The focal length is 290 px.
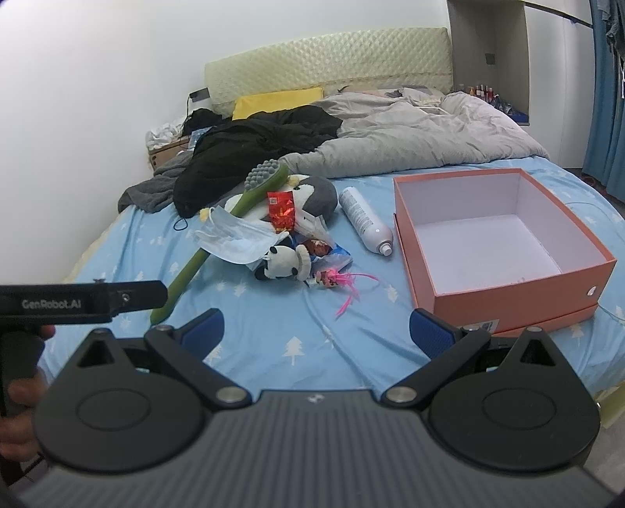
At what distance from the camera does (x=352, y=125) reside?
106.6 cm

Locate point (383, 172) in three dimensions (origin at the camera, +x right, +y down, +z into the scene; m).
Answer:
(0.195, -0.205, 0.824)

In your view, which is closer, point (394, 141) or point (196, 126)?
point (394, 141)

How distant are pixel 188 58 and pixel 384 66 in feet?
4.883

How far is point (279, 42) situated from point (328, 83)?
49.5 centimetres

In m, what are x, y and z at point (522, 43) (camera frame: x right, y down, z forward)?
(1.337, -1.299, 1.186)

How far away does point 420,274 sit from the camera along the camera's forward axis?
1.198 ft

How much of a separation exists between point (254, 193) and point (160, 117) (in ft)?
6.148

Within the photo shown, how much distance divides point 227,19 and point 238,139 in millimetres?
1618

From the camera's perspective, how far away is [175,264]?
2.126 ft

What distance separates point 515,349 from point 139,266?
0.799m

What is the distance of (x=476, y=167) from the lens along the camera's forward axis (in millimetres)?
774

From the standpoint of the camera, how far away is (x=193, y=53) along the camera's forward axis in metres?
1.760

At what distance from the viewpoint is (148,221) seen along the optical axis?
0.883m

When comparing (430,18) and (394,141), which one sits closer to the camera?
(394,141)

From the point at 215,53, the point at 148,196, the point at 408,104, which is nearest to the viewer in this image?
the point at 148,196

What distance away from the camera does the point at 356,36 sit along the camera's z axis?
5.327 ft

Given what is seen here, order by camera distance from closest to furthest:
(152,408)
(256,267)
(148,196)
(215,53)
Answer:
(152,408), (256,267), (148,196), (215,53)

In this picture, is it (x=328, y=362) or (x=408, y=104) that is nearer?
(x=328, y=362)

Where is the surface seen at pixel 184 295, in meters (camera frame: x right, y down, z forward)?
(-0.258, 0.103, 0.519)

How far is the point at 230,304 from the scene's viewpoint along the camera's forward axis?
508mm

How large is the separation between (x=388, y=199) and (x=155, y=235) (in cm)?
68.1

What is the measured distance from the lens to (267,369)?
1.255ft
